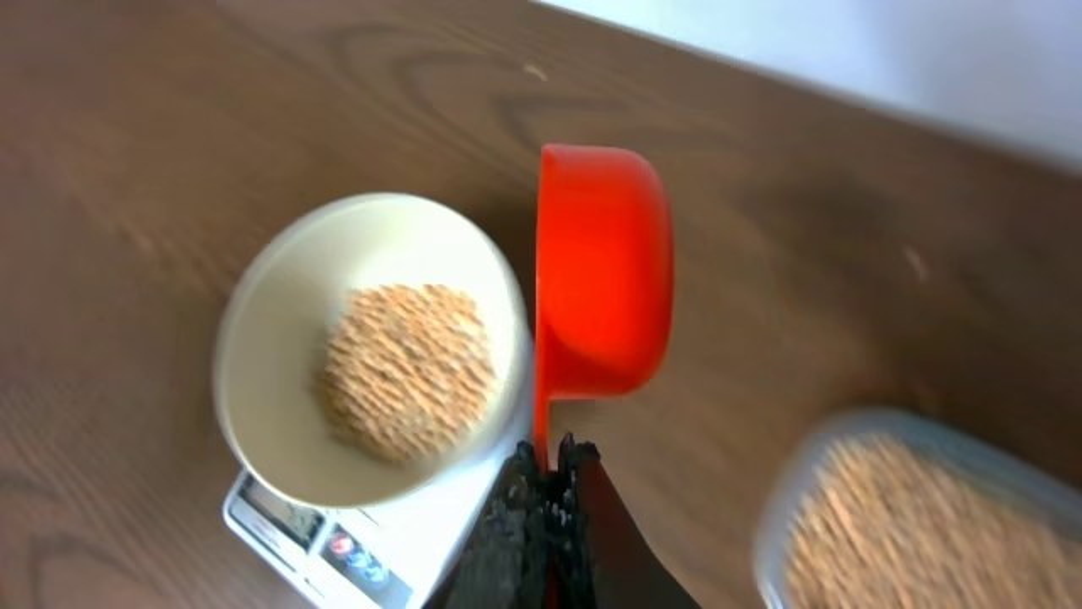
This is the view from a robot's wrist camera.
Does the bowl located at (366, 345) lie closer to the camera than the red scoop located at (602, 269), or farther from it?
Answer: farther
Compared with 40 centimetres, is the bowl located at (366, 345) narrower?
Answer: yes
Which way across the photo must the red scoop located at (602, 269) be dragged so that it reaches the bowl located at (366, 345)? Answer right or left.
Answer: left
